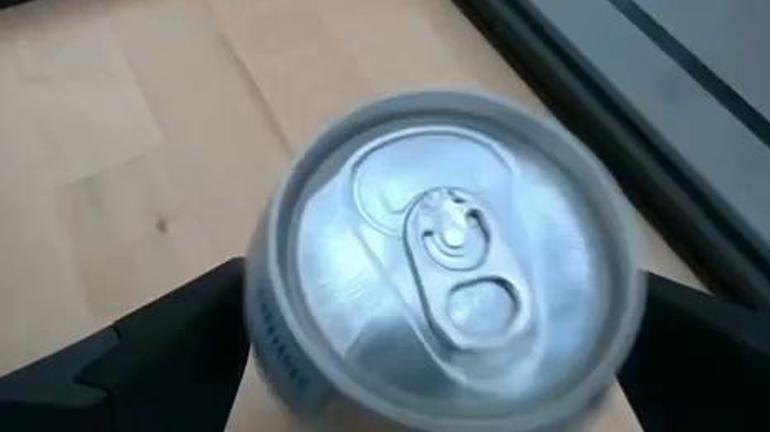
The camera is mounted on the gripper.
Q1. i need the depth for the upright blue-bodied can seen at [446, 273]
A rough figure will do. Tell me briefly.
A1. It's 3 inches away.

